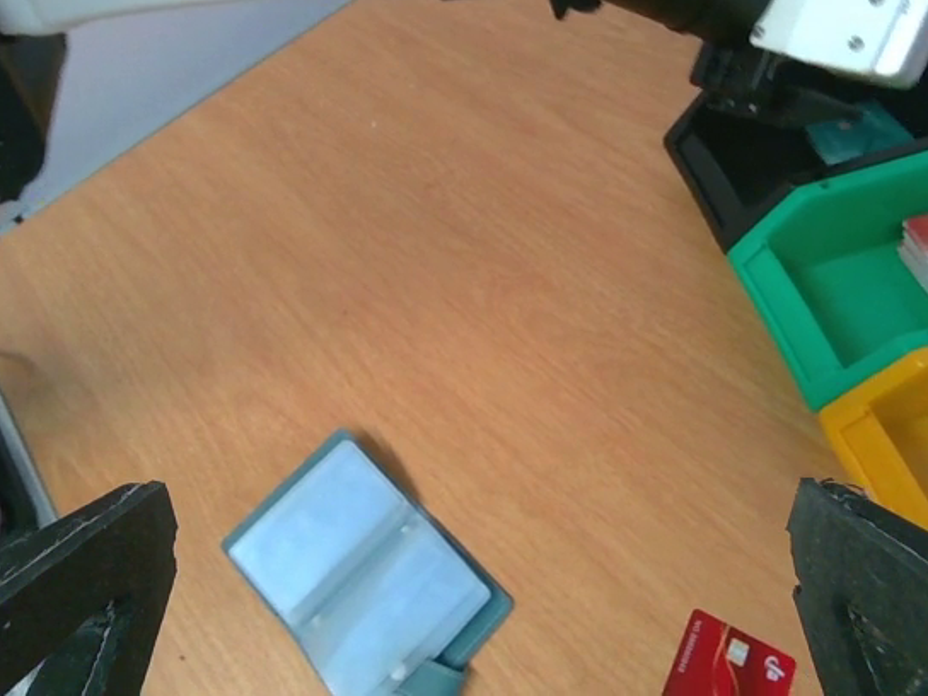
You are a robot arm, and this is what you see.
fingertips → the card seen at (722,661) (cm)	32.2
